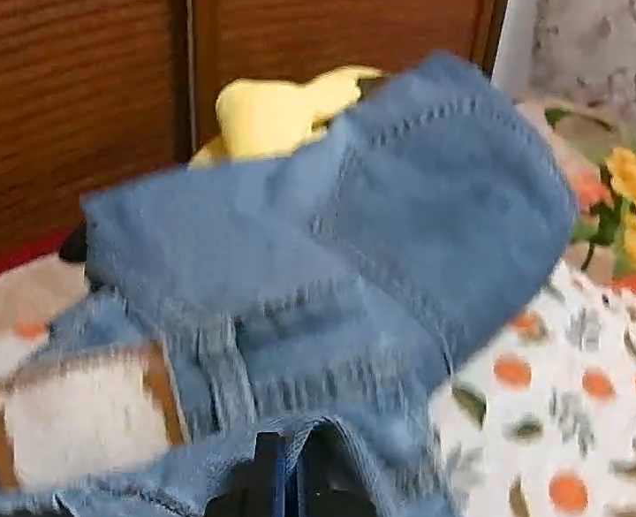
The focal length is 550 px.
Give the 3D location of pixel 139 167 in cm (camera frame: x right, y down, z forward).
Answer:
(-25.9, -13.7, 78.9)

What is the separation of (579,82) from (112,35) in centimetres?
178.4

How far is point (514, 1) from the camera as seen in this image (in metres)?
1.917

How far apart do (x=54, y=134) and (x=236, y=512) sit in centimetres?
70.3

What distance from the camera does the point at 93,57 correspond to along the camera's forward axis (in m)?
0.652

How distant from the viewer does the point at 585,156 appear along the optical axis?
1.094 meters

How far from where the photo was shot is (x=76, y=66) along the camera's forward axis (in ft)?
2.110

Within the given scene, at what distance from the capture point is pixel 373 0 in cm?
89.6

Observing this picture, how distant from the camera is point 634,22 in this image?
1.607 metres

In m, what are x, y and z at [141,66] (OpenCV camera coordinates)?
(-0.233, -0.264, 0.707)

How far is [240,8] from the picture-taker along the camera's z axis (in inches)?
29.26

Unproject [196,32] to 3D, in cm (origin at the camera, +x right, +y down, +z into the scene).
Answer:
(-16.1, -31.4, 71.8)

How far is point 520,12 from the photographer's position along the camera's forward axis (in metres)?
1.951

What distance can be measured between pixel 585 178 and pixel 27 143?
0.973 meters

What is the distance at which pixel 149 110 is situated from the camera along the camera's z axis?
75.1 centimetres
